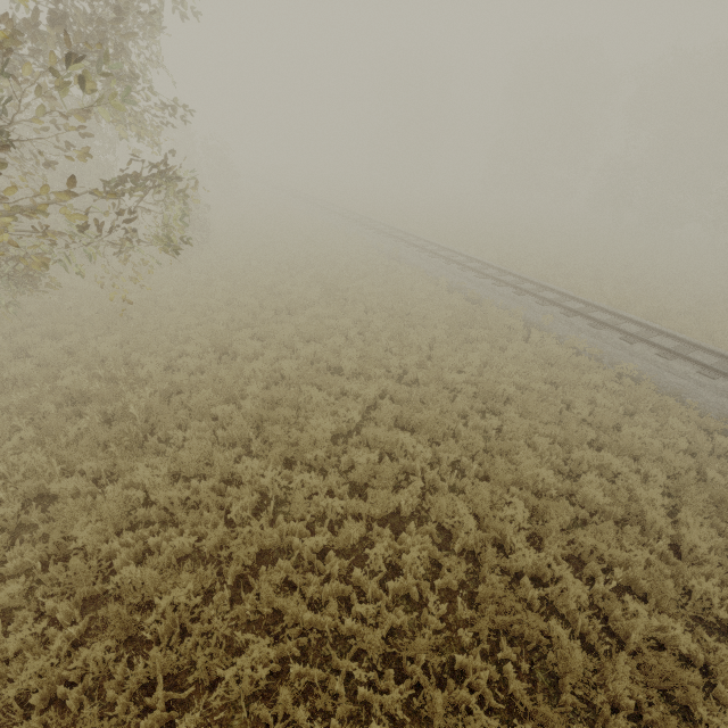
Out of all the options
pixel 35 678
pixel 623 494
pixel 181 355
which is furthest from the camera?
pixel 181 355

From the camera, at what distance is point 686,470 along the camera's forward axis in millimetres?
8531

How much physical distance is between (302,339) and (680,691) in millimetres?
11012

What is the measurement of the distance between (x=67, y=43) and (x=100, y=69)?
0.31 metres

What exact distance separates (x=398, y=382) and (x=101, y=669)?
8286 mm

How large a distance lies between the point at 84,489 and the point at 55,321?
312 inches

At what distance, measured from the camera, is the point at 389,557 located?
5.94 meters

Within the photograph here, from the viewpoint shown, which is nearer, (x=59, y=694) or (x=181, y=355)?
(x=59, y=694)

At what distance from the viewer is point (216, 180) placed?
1302 inches

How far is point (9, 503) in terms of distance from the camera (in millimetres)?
6230

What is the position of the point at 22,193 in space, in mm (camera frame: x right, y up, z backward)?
(-13330, 6632, -14195)

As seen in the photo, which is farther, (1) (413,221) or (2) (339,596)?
(1) (413,221)

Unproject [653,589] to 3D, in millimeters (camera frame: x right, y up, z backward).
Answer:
(4548, -3547, -5719)

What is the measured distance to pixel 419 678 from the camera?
4773mm

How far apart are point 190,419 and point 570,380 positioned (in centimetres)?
1068

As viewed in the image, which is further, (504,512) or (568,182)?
(568,182)

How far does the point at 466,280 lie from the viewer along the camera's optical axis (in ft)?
59.9

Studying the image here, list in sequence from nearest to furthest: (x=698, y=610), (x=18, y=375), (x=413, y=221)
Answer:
(x=698, y=610) → (x=18, y=375) → (x=413, y=221)

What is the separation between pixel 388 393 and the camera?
10086 mm

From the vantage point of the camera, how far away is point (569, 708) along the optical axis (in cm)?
461

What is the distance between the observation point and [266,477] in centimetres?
709

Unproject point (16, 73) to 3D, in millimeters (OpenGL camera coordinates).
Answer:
(-5967, 4990, -6250)
